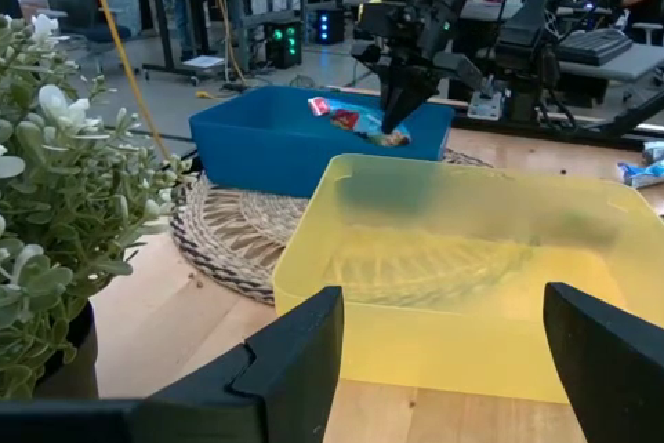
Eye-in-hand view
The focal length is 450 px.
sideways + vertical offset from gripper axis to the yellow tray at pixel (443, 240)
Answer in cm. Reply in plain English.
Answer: To line the gripper up with the yellow tray at pixel (443, 240) in its own frame, it should move 2.9cm to the right and 10.3cm down.
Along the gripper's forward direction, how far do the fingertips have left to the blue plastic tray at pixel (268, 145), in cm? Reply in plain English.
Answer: Moving straight along its axis, the tool tip reaches the level of the blue plastic tray at pixel (268, 145) after 33.6cm.
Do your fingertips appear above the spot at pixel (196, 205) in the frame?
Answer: No.
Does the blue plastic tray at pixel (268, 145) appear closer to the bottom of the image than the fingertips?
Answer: No.
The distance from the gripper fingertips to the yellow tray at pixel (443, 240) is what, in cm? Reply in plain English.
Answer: The distance separating the yellow tray at pixel (443, 240) from the fingertips is 30.3cm.
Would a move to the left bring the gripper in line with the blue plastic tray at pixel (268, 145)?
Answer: Yes
